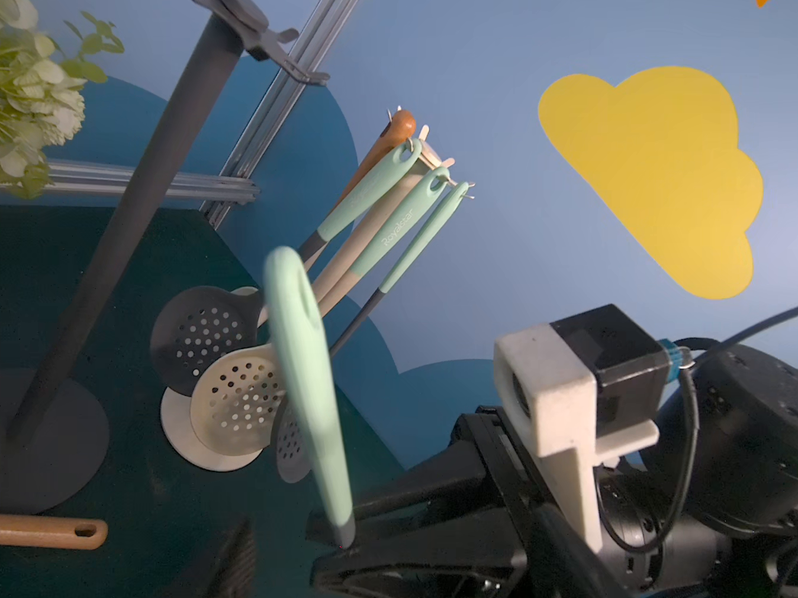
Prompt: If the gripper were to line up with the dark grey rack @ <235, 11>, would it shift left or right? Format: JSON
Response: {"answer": "left"}

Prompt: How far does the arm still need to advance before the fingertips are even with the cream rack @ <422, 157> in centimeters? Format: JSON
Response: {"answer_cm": 26.0}

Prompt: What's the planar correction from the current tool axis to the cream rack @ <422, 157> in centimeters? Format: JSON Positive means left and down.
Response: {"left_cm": -2.5, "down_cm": -3.4}

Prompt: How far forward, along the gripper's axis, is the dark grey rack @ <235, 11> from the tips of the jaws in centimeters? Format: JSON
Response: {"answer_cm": 15.0}

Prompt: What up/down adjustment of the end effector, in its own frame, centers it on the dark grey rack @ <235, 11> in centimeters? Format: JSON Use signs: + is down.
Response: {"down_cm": -11.2}

